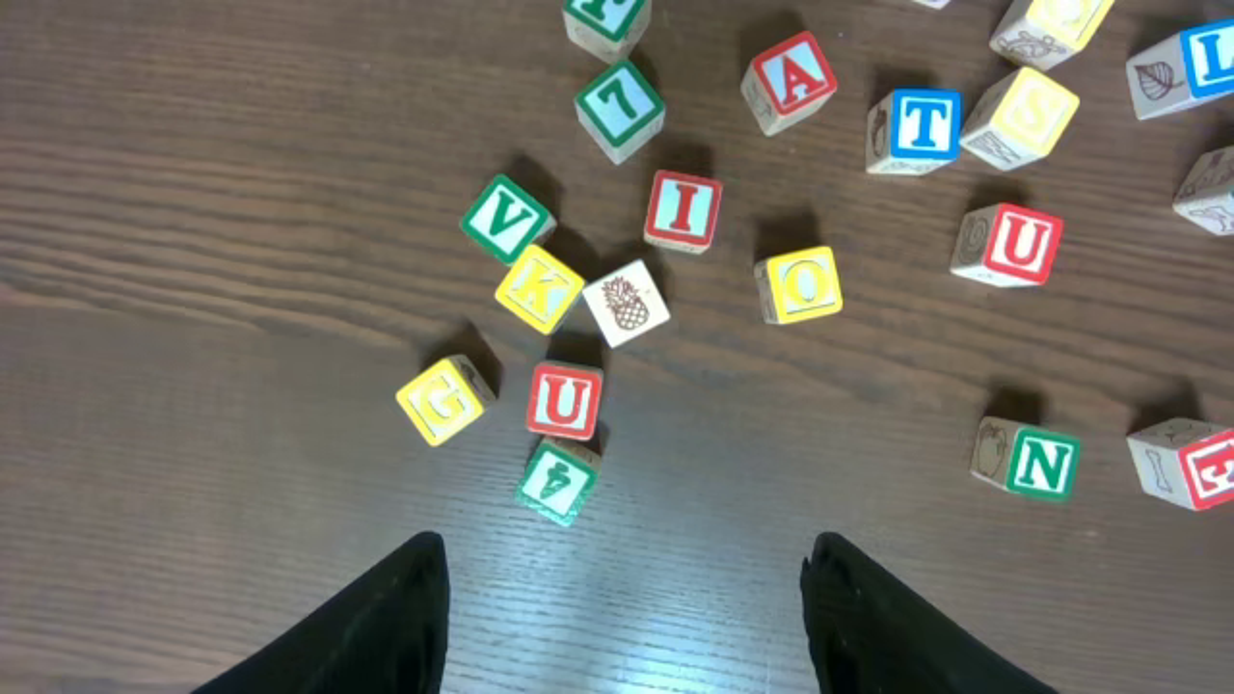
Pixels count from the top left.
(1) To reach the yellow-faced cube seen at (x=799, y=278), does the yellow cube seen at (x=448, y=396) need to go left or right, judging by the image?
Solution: Right.
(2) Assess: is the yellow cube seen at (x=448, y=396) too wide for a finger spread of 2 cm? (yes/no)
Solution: Yes.
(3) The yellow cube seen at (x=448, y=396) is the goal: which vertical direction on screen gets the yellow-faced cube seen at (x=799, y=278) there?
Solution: Down.
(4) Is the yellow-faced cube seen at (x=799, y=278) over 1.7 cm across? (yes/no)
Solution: Yes.
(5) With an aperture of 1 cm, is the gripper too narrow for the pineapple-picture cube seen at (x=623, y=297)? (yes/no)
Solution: Yes.
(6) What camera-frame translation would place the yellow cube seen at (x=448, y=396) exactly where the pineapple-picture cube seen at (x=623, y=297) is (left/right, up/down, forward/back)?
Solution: Right 7.9 cm, up 4.4 cm and back 0.4 cm.
